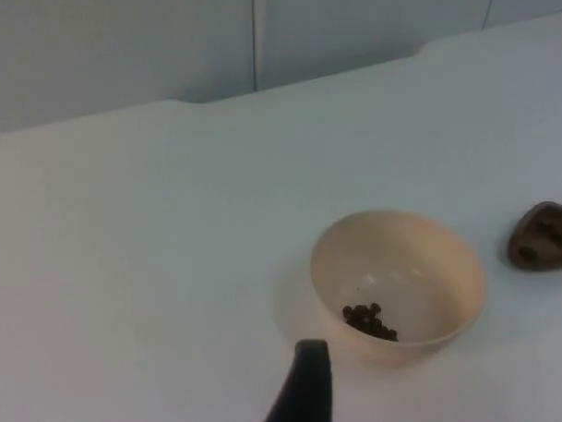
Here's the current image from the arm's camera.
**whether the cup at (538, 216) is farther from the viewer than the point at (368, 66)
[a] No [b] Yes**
a

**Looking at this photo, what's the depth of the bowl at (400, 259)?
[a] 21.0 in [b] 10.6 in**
a

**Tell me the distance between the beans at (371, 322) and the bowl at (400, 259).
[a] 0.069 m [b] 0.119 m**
a

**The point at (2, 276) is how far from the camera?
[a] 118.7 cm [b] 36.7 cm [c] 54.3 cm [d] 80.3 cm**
c

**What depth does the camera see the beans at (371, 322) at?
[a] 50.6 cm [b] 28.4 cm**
a

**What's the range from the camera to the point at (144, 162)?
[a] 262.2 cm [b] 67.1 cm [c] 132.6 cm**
b

